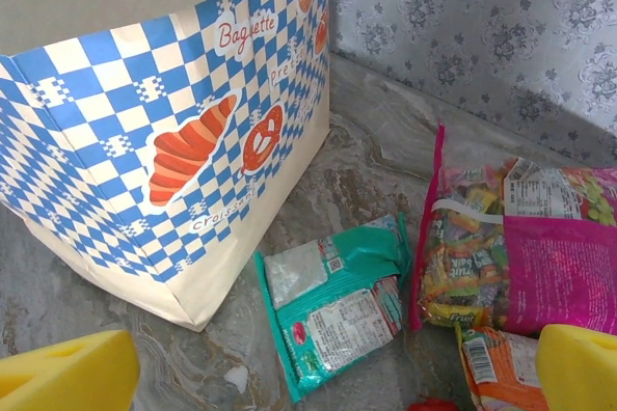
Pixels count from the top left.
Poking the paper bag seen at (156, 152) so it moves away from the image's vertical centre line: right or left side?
right

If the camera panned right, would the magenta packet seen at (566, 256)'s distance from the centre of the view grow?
no

